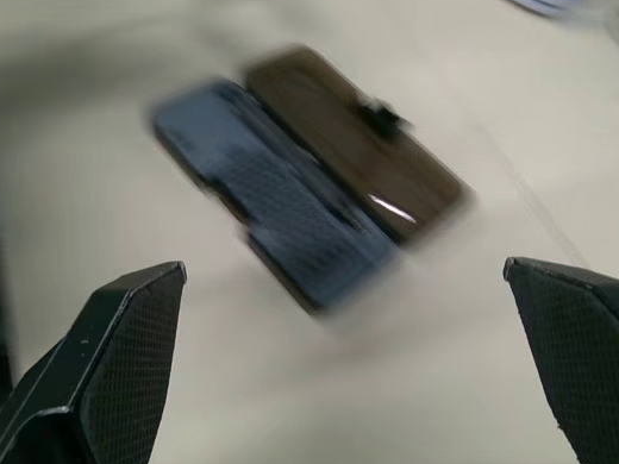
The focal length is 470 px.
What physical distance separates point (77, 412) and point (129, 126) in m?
0.333

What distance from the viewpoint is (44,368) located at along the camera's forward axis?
0.061 m

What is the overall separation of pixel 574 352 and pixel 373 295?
0.233m

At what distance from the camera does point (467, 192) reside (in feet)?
1.253

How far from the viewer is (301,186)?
34.0 centimetres

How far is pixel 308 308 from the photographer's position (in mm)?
296

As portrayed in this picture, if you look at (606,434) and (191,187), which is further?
(191,187)

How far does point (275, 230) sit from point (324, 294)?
55 mm

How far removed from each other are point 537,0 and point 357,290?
1.410 feet

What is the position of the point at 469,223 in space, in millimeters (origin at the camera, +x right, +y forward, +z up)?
(121, 364, 7)

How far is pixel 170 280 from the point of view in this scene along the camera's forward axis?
94 mm

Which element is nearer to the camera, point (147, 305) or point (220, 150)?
point (147, 305)

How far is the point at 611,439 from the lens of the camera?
2.82 inches

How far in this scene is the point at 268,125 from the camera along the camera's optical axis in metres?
0.365

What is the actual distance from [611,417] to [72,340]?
0.081 meters

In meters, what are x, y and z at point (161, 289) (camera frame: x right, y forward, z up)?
(-0.028, 0.088, -0.011)

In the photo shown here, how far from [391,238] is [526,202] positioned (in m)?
0.133

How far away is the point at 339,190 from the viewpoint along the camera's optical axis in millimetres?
346

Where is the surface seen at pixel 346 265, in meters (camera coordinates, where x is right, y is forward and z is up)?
(0.024, 0.311, -0.022)

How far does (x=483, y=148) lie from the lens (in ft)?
1.365

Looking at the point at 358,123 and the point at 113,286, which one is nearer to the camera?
the point at 113,286
